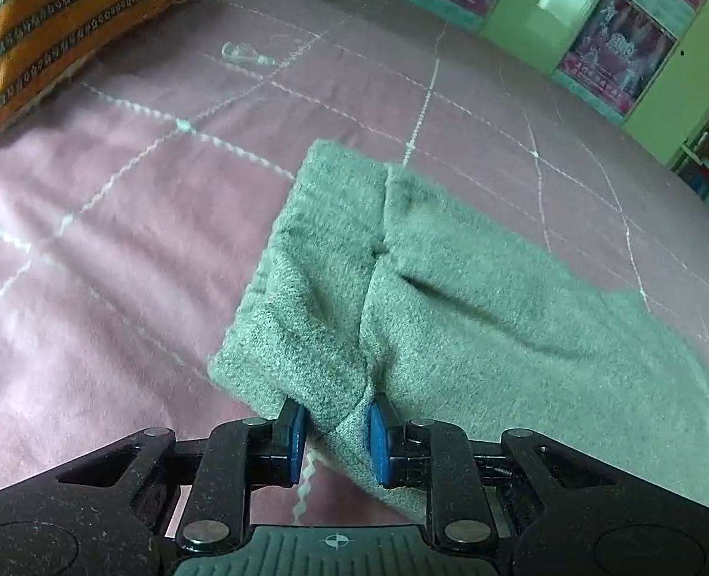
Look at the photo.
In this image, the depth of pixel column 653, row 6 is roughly 125.3 centimeters.
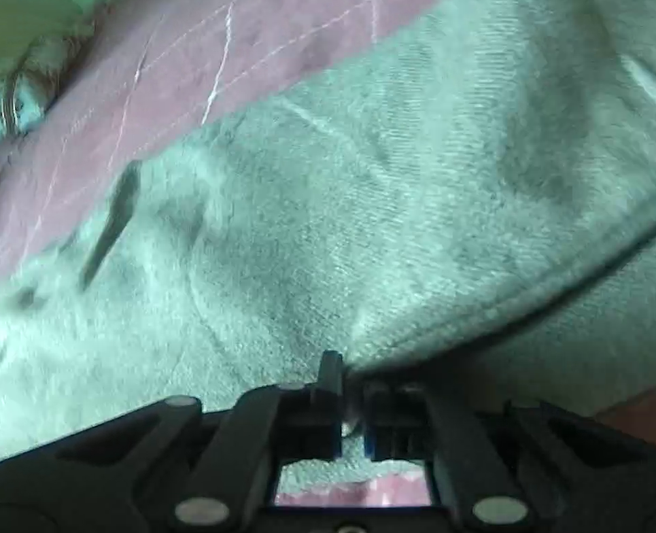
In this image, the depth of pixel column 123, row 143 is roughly 46.0 centimeters.
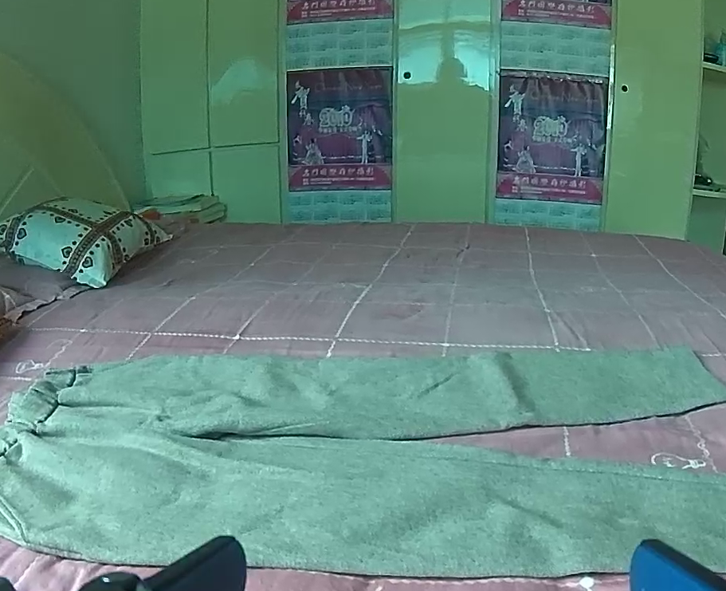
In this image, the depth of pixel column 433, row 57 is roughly 196.9 centimeters.
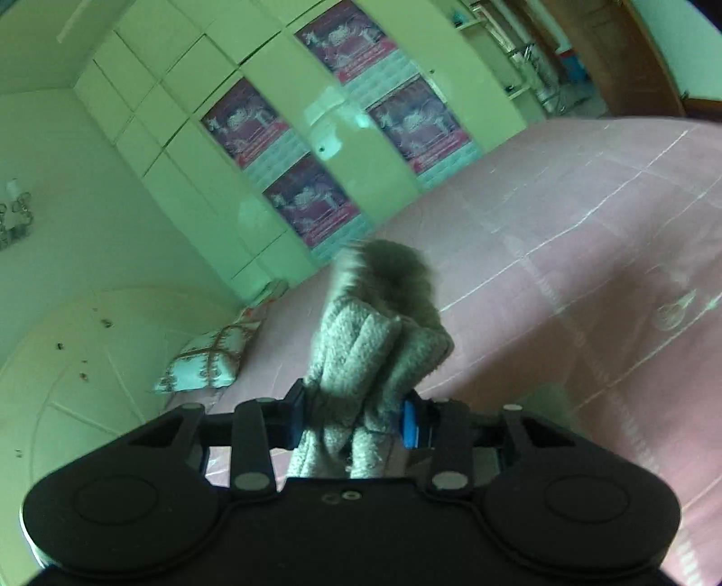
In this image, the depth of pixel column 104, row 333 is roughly 115.7 centimeters.
